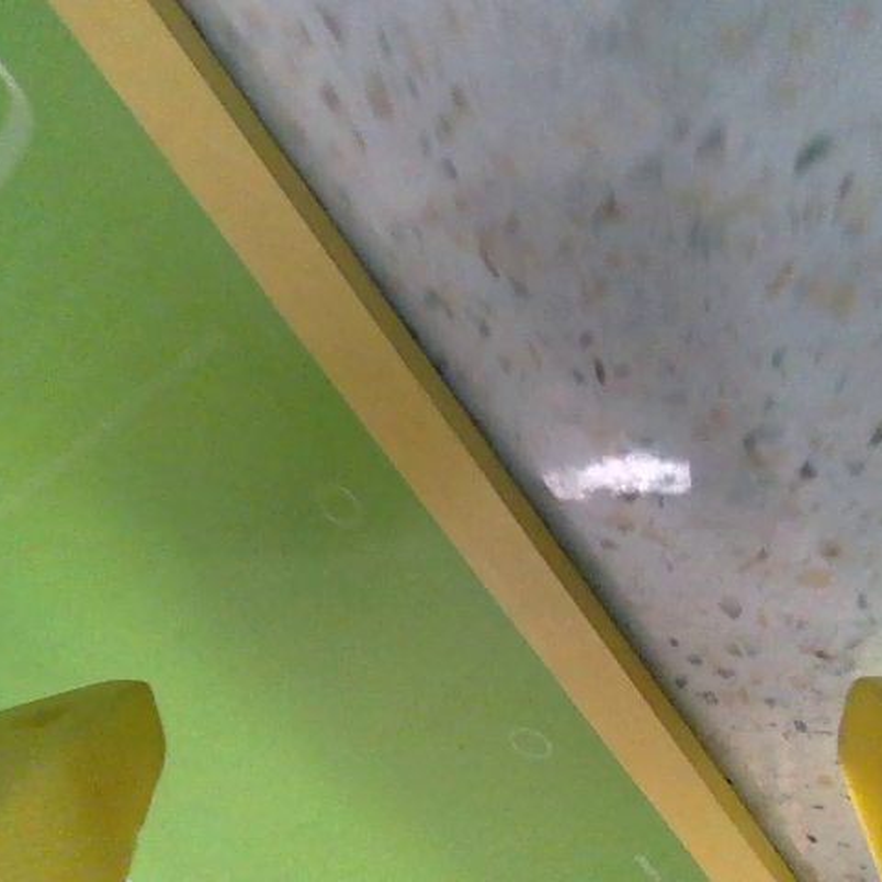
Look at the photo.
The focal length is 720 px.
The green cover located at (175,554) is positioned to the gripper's left.
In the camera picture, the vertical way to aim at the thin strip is up.
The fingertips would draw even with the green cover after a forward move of 0.03m.
